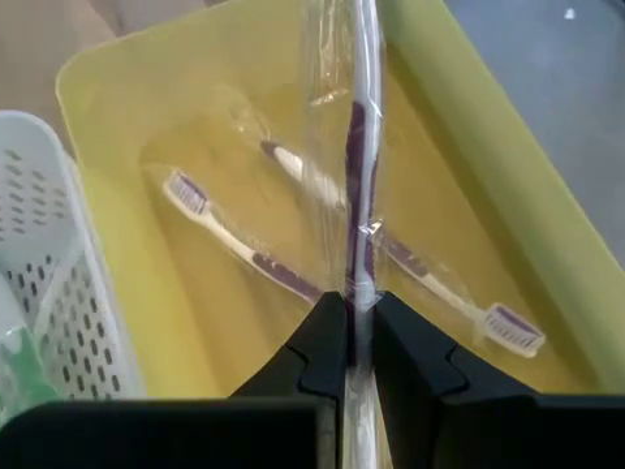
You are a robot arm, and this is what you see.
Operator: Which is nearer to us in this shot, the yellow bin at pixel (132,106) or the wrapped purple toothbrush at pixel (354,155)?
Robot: The wrapped purple toothbrush.
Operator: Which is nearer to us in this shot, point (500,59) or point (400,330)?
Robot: Point (400,330).
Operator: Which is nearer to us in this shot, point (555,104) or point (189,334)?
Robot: Point (189,334).
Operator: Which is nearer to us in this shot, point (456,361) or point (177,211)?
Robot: Point (456,361).
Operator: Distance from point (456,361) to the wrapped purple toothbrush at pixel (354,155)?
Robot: 5.2 centimeters.
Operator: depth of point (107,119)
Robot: 21.5 centimeters.
